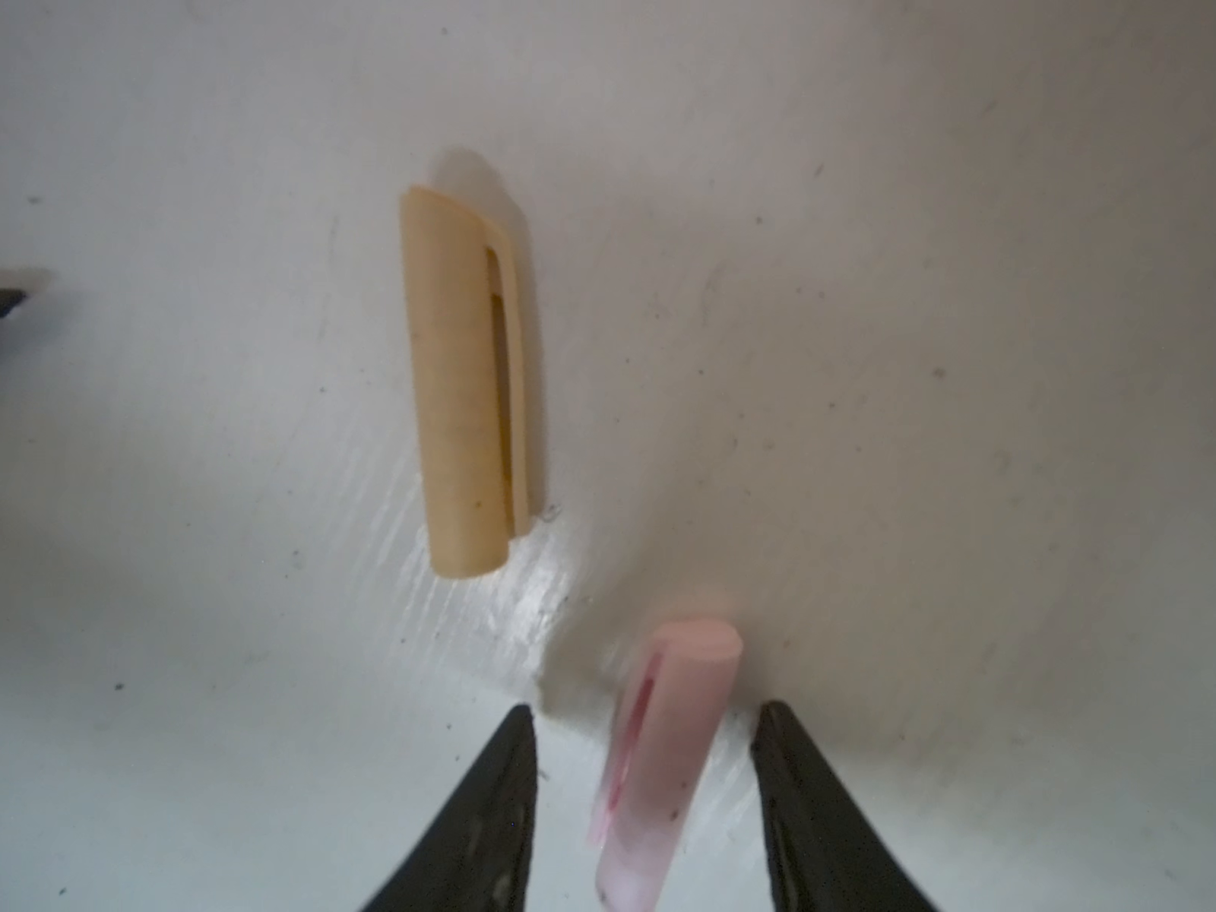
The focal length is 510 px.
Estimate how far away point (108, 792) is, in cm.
11.7
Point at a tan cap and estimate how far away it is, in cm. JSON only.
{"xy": [464, 378], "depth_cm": 8.1}
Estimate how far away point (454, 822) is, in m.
0.070
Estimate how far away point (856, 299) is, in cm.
8.2
